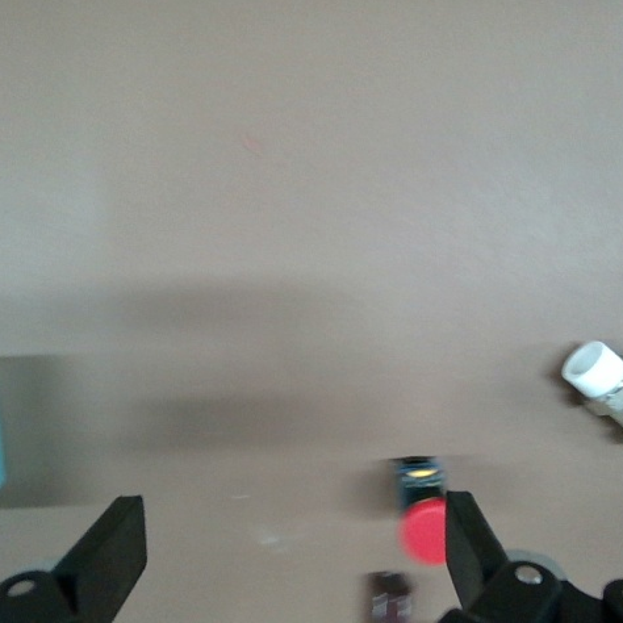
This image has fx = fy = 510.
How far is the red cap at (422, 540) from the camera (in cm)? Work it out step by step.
Real size: about 3.5 cm
Edges: (422, 501), (422, 563)
Size in pixels = 563 - 501 = 62 px
Depth = focal length * real size / size in pixels = 510 * 3.5 / 62 = 28.8 cm
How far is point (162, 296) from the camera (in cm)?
35.5
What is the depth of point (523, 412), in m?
0.363
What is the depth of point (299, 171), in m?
0.347
